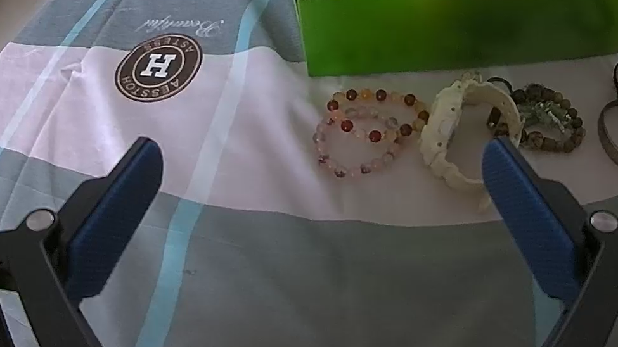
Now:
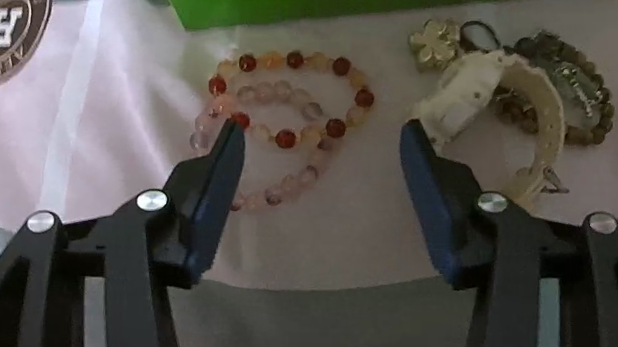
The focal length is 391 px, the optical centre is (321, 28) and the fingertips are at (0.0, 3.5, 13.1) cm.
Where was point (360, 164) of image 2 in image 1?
[419, 152]
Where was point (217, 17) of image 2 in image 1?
[332, 68]
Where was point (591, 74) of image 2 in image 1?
[566, 107]
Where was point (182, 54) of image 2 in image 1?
[308, 89]
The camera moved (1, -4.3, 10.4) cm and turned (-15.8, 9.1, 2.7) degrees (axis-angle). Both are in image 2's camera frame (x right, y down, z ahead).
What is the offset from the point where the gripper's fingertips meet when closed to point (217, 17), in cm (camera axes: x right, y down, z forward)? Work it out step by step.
Same point in image 1: (332, 68)
Lens distortion: small
Corrected for the turn = (332, 68) rotated by (15.8, -9.1, -2.7) degrees = (268, -40)
Parallax in y = -40 - 17 = -57 px
Pixels from centre = -40 - 28 = -68 px
Depth = (focal length * move down - pixels from centre * move ahead) / parallax = (391 * (-4.3) - (-68) * 10.4) / (-57) = (-1681.3 - (-707.2)) / (-57) = -974.1 / (-57) = 17.1 cm
Right of the camera: about -4.7 cm
Down from the camera: about -0.5 cm
Offset = (right, down, depth) - fingertips = (-4.7, -0.5, 17.1) - (0.0, 3.5, 13.1) = (-4.7, -4.0, 4.0) cm
Would the fingertips close on that exact spot? no
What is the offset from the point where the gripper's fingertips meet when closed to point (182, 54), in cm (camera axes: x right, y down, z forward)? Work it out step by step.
Same point in image 1: (308, 89)
Lens distortion: small
Corrected for the turn = (308, 89) rotated by (15.8, -9.1, -2.7) degrees = (245, -18)
Parallax in y = -18 - 54 = -72 px
Pixels from centre = -18 - 28 = -46 px
Depth = (focal length * move down - pixels from centre * move ahead) / parallax = (391 * (-4.3) - (-46) * 10.4) / (-72) = (-1681.3 - (-478.4)) / (-72) = -1202.9 / (-72) = 16.7 cm
Right of the camera: about -6.2 cm
Down from the camera: about 1.2 cm
Offset = (right, down, depth) - fingertips = (-6.2, 1.2, 16.7) - (0.0, 3.5, 13.1) = (-6.2, -2.3, 3.6) cm
Would the fingertips close on that exact spot? no
